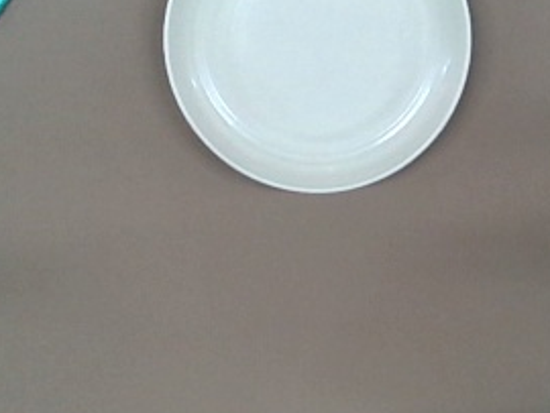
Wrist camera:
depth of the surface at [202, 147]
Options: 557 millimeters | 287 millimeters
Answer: 557 millimeters
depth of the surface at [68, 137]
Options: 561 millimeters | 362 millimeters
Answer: 561 millimeters
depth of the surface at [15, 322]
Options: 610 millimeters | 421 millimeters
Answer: 610 millimeters
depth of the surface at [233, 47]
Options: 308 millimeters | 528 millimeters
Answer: 528 millimeters
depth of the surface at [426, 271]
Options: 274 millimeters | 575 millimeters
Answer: 575 millimeters
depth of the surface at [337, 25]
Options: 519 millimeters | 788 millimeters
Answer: 519 millimeters
